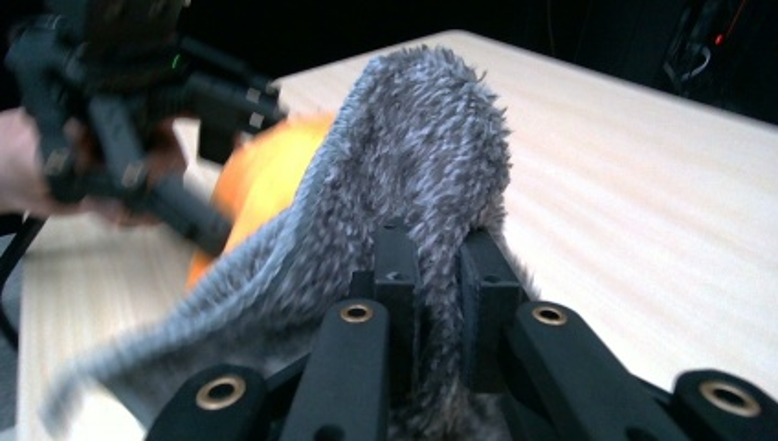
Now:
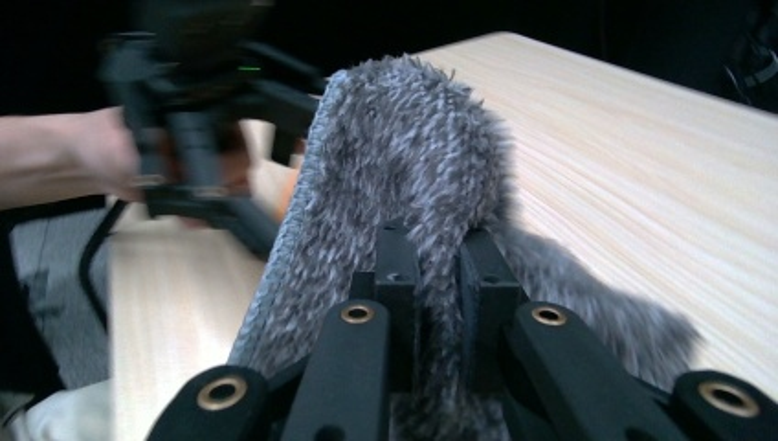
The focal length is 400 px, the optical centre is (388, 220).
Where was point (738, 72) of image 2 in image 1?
[677, 69]
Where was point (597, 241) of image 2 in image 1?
[546, 237]
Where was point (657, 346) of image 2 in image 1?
hidden
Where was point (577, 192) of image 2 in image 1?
[527, 186]
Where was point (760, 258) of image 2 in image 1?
[697, 250]
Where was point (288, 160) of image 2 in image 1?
[218, 156]
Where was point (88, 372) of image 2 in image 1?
hidden
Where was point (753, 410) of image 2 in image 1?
on the gripper
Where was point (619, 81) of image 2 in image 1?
[568, 76]
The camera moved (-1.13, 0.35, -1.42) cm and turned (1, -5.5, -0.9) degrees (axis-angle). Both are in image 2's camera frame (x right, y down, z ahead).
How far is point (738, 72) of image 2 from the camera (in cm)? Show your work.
Match in image 1: (677, 69)
Lens distortion: small
Corrected for the turn = (677, 69) rotated by (-1, 5.5, 0.9) degrees = (740, 70)
Shift in x = 740 - 738 = 2 px, too small to triangulate
Depth by eye ≈ 139.7 cm
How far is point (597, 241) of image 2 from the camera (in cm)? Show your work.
Match in image 1: (546, 237)
Lens distortion: small
Corrected for the turn = (546, 237) rotated by (-1, 5.5, 0.9) degrees = (592, 248)
Shift in y = 248 - 241 = 7 px, too small to triangulate
Depth by eye ≈ 28.3 cm
